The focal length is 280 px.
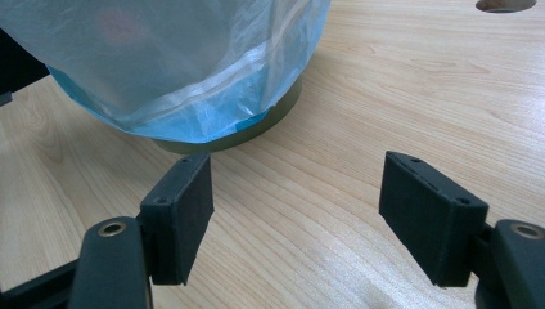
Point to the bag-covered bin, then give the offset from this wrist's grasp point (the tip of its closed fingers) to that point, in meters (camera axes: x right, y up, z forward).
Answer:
(180, 71), offset (-0.068, 0.060, 0.068)

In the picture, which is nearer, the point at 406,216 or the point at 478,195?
the point at 406,216

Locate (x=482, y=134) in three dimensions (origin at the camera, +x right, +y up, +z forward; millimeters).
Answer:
(138, 13, 182)

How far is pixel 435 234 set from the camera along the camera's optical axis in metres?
0.074

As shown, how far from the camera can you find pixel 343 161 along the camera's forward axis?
0.634 feet

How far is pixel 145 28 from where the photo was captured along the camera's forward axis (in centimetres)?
15.7

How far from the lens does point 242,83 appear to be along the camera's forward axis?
191 millimetres

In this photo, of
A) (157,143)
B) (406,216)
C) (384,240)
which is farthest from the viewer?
(157,143)

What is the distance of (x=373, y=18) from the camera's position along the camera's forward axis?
339mm

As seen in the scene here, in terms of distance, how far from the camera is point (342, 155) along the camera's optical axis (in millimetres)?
197

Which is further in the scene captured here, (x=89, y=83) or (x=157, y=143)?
(x=157, y=143)

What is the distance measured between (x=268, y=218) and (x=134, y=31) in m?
0.134

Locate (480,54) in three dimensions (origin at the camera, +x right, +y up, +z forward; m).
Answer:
(0.181, 0.086, 0.241)

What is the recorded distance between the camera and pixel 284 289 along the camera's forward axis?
14.3cm

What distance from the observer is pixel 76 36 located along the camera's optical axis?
0.507ft

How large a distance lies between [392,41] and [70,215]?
33.7 cm

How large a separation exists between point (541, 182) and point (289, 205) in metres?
0.138

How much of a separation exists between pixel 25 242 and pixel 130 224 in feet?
0.707
